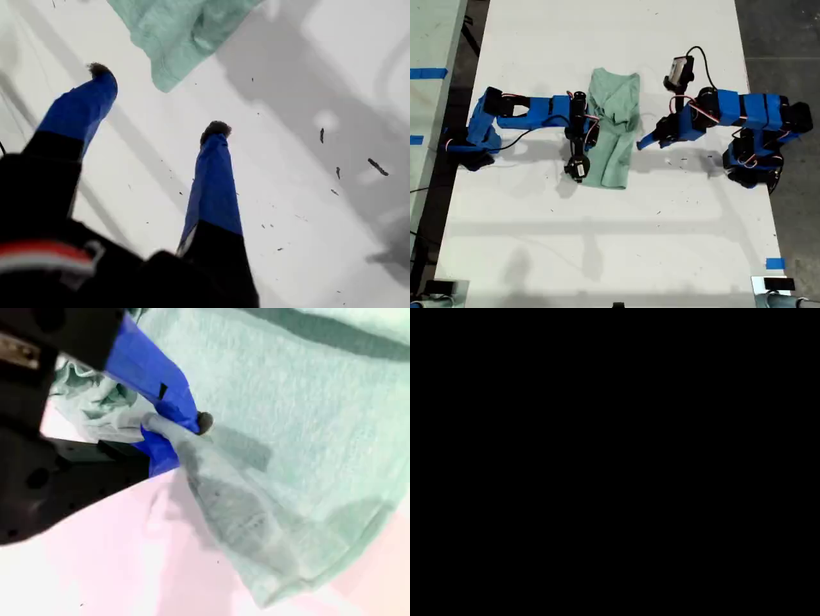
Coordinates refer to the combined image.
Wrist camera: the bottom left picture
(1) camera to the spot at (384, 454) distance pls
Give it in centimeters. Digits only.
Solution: 11.4
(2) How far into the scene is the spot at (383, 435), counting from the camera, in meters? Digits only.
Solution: 0.116
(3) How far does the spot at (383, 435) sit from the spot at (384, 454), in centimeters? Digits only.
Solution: 0.9
